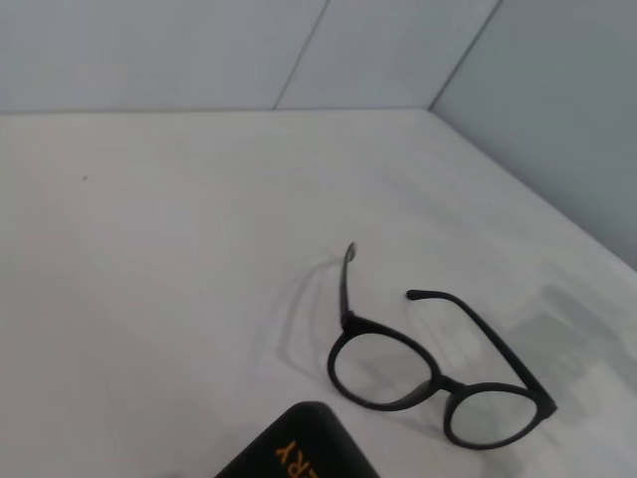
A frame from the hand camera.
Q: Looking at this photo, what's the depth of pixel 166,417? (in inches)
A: About 11.5 inches.
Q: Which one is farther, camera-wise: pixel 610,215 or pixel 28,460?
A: Pixel 610,215.
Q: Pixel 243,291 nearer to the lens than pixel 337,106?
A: Yes.
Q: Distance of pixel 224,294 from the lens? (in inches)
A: About 15.0 inches.
